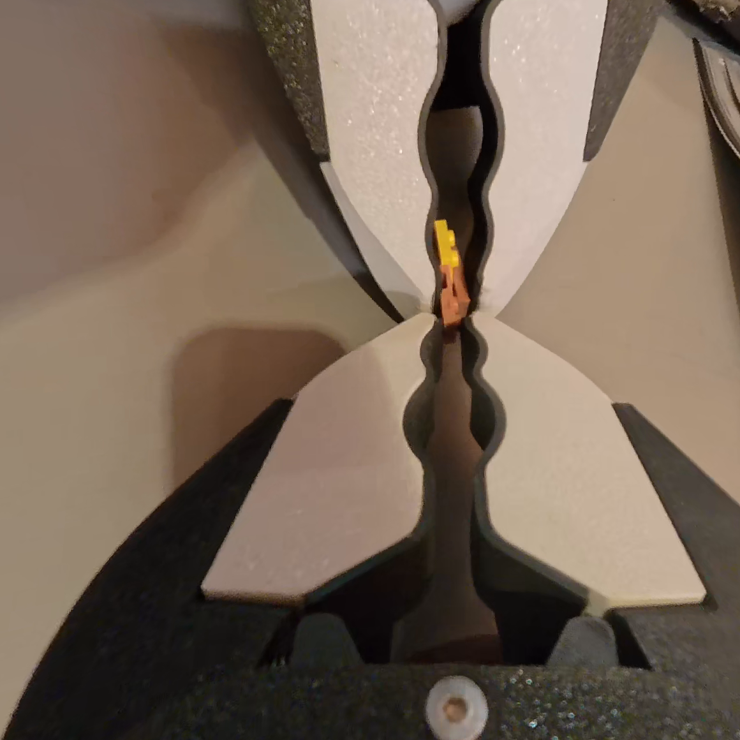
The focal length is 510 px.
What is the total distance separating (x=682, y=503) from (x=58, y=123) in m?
0.195

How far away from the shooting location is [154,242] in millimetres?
162

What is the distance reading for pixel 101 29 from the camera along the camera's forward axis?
7.14 inches

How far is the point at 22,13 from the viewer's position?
18.0 cm

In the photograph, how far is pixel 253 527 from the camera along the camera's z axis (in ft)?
0.248

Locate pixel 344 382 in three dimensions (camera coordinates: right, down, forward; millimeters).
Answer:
(-4, 2, 102)

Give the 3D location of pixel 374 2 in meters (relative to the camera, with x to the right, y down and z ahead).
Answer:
(0.002, -0.077, 0.106)

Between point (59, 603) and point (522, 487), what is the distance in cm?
11.6

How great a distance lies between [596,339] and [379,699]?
5.57 inches

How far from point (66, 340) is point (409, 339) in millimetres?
96

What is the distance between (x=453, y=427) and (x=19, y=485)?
0.110 metres

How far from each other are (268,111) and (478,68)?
0.288 feet

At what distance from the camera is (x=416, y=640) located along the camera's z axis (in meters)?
0.136

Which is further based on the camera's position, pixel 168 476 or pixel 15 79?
pixel 15 79

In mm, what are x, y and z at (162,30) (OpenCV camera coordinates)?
(-67, -114, 183)

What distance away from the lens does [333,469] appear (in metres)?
0.084

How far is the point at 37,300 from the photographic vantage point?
0.155 m

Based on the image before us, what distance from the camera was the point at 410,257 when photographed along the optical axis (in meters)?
0.131

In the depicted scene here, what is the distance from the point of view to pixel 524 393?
94mm
